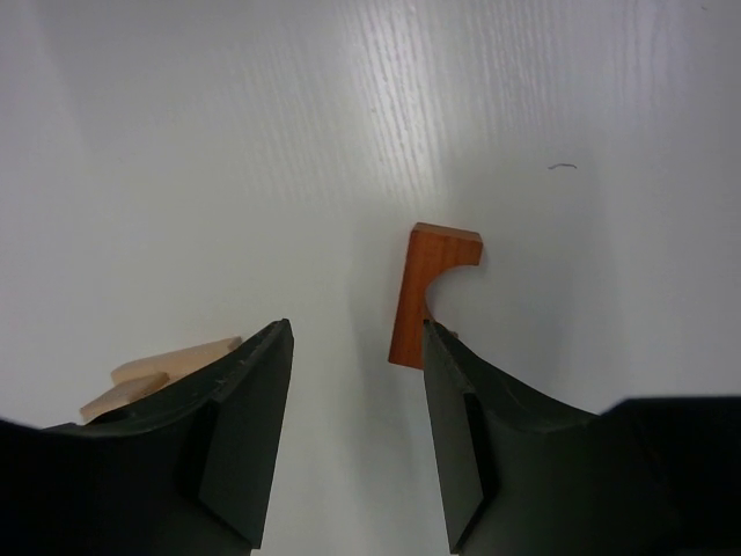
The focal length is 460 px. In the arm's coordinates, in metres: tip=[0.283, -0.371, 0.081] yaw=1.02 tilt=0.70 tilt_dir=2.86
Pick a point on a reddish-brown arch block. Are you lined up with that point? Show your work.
Reddish-brown arch block: pixel (438, 249)
Where the gripper would land if lowered straight down: (393, 286)
Offset right in the image: about 0.023 m
Offset up in the image: about 0.022 m
Image right, in the arm's axes = (cos(yaw), sin(yaw)) = (cos(1.02), sin(1.02)) = (0.523, 0.852)
Image up, in the arm's axes = (-sin(yaw), cos(yaw)) = (-0.852, 0.523)
Move = offset right * image right + offset up * image up = 0.023 * (0.523, 0.852) + 0.022 * (-0.852, 0.523) = (-0.007, 0.031) m
Target = tip + move = (0.283, -0.371) + (-0.007, 0.031) = (0.276, -0.340) m
Length of the move = sqrt((-0.007)^2 + 0.031^2) = 0.032 m
Lined up (within 0.02 m)? 0.032 >= 0.02, so no
